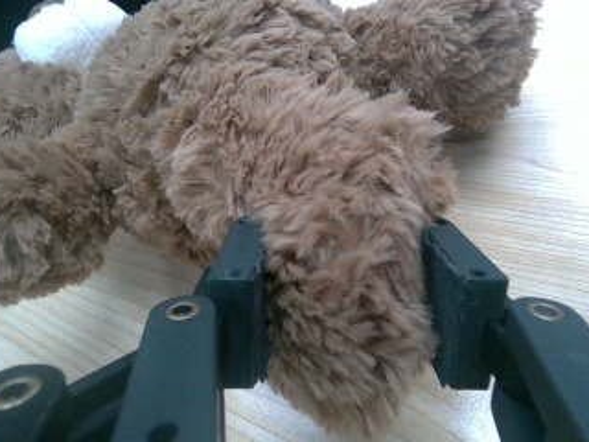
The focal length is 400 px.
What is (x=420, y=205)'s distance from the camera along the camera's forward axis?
3.46 inches

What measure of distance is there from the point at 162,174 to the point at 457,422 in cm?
12.2

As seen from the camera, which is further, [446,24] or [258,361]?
[446,24]

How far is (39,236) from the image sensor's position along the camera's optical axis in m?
0.148

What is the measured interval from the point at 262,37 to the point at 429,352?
0.333 ft

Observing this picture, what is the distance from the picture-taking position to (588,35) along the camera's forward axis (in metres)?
0.248

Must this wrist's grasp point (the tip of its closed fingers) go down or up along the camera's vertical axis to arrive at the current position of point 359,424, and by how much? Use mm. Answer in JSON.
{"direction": "down", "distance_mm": 35}

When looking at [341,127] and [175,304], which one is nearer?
[175,304]

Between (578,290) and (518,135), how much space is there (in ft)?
0.317

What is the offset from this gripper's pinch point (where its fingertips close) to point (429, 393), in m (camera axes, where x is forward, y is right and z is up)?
(0.024, 0.035, -0.053)

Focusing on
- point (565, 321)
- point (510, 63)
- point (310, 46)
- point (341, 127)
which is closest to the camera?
point (565, 321)

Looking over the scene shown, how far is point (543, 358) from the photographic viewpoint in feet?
0.183

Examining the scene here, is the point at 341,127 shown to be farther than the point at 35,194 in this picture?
No

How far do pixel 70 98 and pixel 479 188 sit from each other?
0.698 feet

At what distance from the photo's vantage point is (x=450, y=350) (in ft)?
0.247

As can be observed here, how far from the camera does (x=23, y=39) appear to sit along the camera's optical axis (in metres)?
0.222

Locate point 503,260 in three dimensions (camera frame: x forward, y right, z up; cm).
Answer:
(16.1, 8.6, -1.6)

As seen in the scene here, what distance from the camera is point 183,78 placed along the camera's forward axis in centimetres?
12.5

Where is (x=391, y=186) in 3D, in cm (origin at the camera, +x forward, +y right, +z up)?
(8.4, 2.0, 0.7)

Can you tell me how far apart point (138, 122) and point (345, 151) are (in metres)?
0.082

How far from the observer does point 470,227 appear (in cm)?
17.8

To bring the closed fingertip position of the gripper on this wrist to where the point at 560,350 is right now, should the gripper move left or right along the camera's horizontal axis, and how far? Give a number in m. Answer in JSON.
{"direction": "right", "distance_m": 0.027}

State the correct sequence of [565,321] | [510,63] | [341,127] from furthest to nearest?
[510,63] → [341,127] → [565,321]

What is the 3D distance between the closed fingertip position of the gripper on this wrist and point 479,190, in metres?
0.112

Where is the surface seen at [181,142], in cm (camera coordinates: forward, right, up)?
(10.9, -3.1, 2.1)

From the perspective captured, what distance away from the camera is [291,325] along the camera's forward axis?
0.080 meters
